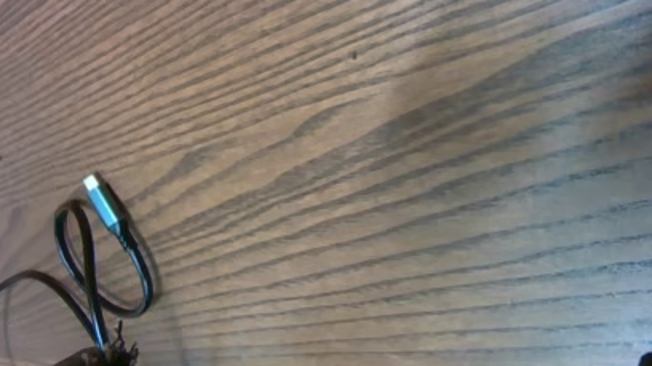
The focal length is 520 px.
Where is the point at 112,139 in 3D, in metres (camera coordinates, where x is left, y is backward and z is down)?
(0.100, -0.258, -0.020)

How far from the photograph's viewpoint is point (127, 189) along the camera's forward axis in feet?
0.876

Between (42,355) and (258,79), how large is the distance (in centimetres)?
35.1

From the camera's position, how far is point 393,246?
186mm

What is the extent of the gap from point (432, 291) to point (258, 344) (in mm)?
110

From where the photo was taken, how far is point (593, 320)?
15.2 cm

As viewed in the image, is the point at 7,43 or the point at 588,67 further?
the point at 7,43

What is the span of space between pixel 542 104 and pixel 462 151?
0.093ft

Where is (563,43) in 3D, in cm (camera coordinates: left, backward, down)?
(-6.2, -12.8, -3.6)

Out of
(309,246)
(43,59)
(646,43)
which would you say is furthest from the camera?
(43,59)

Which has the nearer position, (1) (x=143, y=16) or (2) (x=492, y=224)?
(2) (x=492, y=224)

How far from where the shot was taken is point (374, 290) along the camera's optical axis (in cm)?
20.0

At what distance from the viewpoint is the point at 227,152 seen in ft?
0.709

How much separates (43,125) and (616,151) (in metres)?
0.274

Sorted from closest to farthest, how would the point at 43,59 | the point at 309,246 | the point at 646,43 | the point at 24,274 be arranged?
1. the point at 646,43
2. the point at 309,246
3. the point at 43,59
4. the point at 24,274

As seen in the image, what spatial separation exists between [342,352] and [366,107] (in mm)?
113

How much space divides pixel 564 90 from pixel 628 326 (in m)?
0.075

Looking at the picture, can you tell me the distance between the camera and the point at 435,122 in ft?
0.517

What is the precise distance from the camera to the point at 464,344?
0.185 meters

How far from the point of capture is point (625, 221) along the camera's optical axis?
0.446ft

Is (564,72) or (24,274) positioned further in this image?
(24,274)

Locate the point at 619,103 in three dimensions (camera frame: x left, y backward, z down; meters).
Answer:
(-0.076, -0.126, -0.021)

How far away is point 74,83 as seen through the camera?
25.7 centimetres
